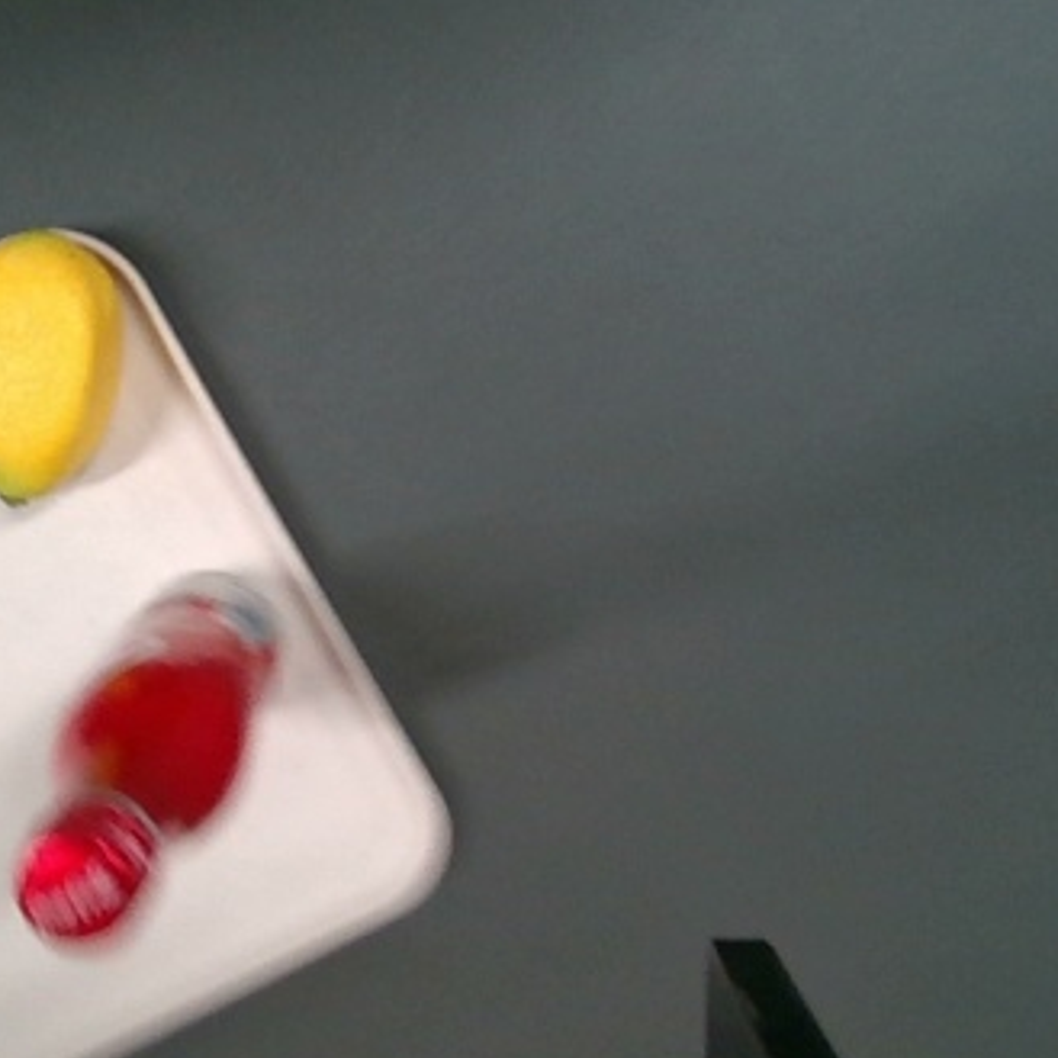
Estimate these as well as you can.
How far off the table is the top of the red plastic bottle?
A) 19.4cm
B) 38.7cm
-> A
